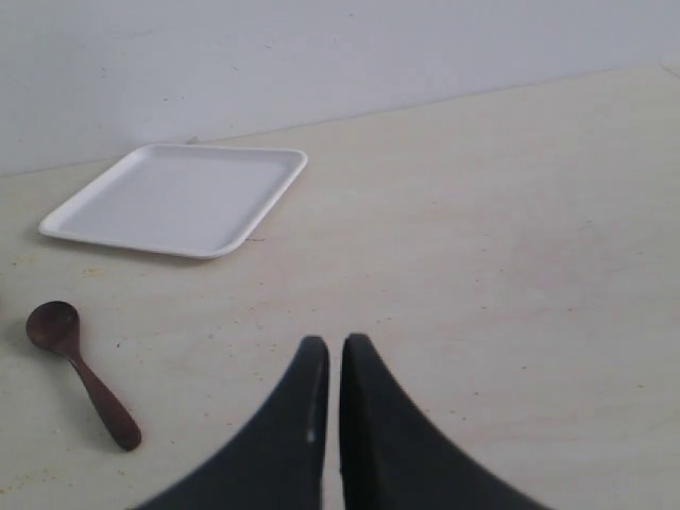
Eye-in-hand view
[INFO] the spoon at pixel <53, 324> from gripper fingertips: 15.4 inches
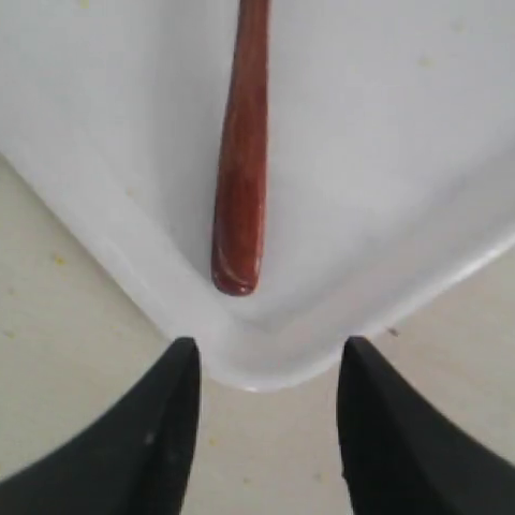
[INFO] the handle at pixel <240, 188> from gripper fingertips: 2.3 inches
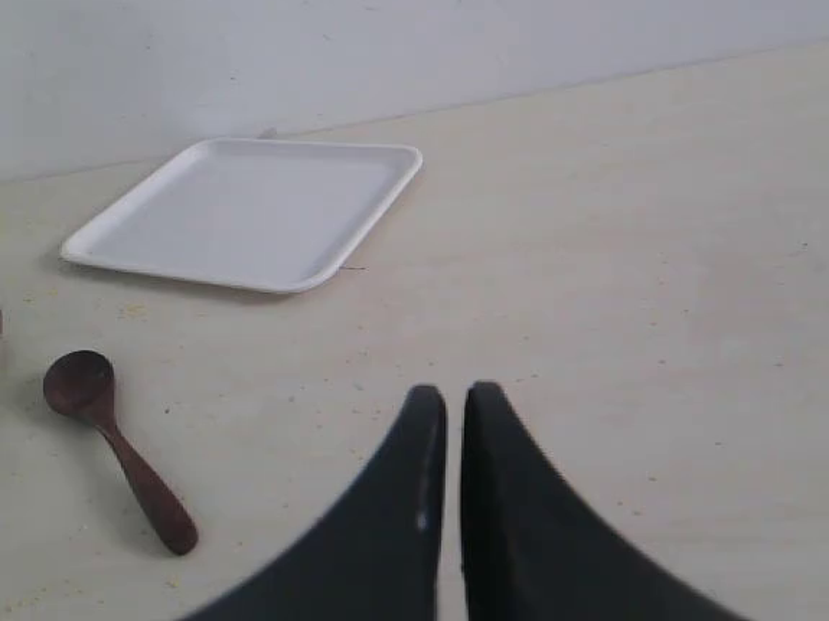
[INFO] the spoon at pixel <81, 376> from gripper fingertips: 15.5 inches
